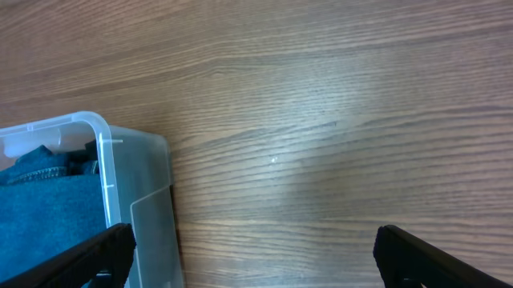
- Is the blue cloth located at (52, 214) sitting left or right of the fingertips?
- left
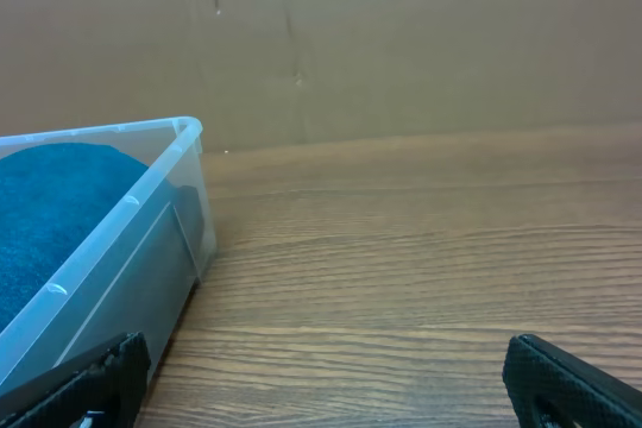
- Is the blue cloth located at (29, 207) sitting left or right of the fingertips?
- left
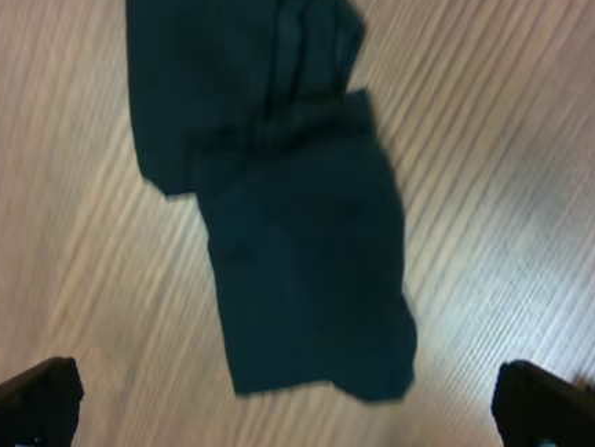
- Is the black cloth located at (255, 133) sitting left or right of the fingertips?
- left
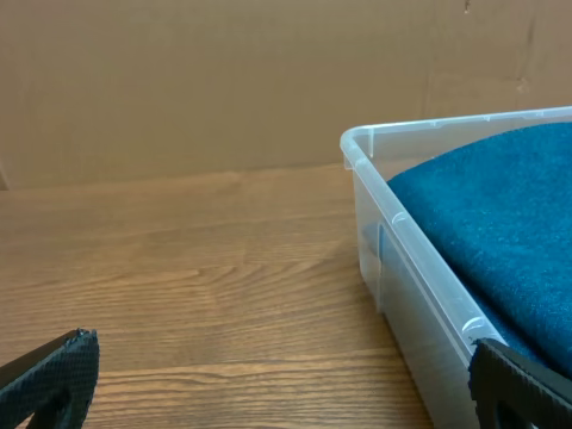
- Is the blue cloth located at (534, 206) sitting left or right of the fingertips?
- right
